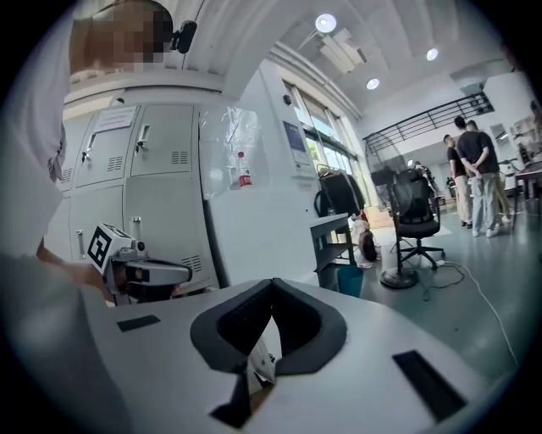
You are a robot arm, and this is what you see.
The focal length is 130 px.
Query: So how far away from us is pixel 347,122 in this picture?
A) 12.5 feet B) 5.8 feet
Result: A) 12.5 feet
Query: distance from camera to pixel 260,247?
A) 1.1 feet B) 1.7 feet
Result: B) 1.7 feet
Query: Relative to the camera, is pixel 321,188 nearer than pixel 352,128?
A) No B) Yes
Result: B) Yes
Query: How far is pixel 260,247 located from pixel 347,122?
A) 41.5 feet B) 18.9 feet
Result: B) 18.9 feet
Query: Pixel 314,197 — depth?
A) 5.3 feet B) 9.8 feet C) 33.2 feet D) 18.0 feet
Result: A) 5.3 feet
